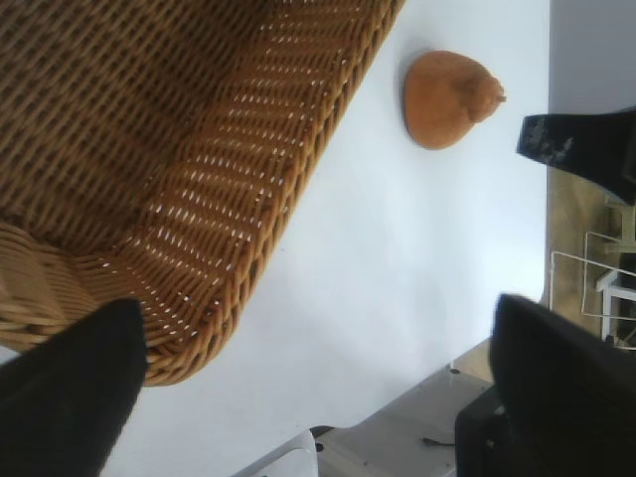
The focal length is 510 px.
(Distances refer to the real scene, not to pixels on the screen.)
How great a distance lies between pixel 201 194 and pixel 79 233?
0.202 ft

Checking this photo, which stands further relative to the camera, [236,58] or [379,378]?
[379,378]

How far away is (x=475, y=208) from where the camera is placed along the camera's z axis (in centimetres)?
56.6

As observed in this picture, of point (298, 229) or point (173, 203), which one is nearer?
point (173, 203)

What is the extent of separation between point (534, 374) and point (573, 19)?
644mm

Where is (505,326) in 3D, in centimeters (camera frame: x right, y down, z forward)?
(4.1, 2.3, 11.7)

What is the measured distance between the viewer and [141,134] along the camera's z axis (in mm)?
270

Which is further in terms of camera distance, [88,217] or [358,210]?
[358,210]

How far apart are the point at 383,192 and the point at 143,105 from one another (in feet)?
0.754

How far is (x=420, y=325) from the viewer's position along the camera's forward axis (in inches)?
20.63

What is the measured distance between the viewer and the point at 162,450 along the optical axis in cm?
30.6

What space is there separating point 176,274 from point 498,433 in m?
0.478

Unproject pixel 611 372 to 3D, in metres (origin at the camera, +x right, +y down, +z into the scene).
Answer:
(0.046, 0.024, 0.083)

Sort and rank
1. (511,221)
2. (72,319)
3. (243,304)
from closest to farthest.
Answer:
(72,319), (243,304), (511,221)

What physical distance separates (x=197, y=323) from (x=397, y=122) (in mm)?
282

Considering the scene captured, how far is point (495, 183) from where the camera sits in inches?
23.22

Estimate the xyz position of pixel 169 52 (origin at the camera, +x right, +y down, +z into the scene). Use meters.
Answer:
(-0.083, -0.092, 0.275)

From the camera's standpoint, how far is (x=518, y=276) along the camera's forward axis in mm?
675

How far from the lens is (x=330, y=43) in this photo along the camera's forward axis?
283 millimetres

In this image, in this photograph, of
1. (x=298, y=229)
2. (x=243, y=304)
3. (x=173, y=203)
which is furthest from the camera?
(x=298, y=229)

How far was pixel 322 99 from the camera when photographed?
263 mm

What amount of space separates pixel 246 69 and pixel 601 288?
3623 millimetres

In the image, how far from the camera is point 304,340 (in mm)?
397
